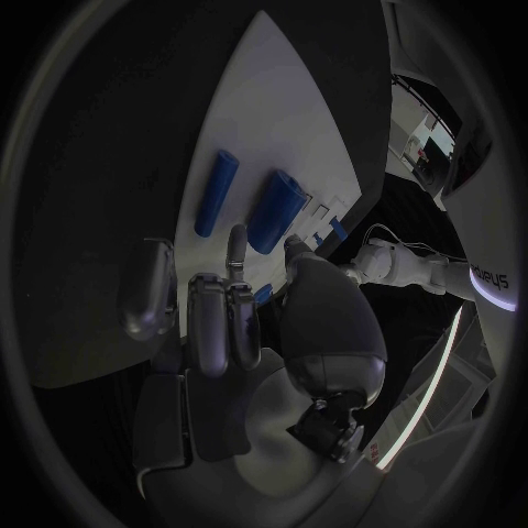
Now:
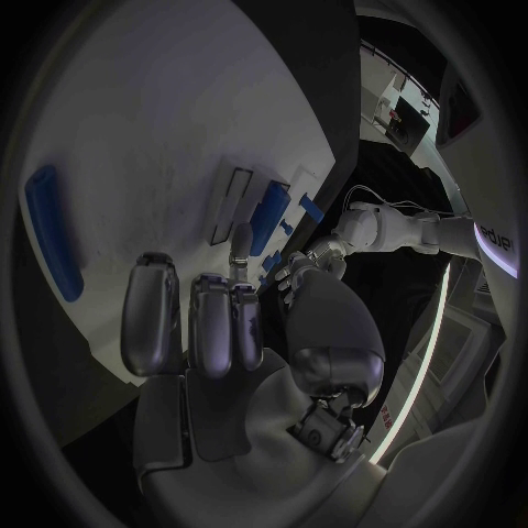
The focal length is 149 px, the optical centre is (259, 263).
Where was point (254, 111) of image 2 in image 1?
[320, 159]
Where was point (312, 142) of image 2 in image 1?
[347, 179]
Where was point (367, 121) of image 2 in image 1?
[397, 156]
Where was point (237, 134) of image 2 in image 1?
[308, 171]
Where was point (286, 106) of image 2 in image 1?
[336, 157]
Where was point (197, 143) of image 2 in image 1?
[290, 171]
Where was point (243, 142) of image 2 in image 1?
[310, 175]
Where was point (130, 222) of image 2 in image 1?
[244, 201]
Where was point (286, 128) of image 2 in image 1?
[333, 170]
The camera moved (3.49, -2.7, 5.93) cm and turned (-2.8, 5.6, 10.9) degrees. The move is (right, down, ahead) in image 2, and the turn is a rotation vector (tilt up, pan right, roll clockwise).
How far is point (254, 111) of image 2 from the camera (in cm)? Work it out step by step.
In image 1: (320, 159)
Lens distortion: too large to triangulate
Depth by eye ≈ 7.3 cm
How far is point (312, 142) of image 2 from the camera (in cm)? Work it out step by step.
In image 1: (347, 179)
Lens distortion: too large to triangulate
Depth by eye ≈ 14.7 cm
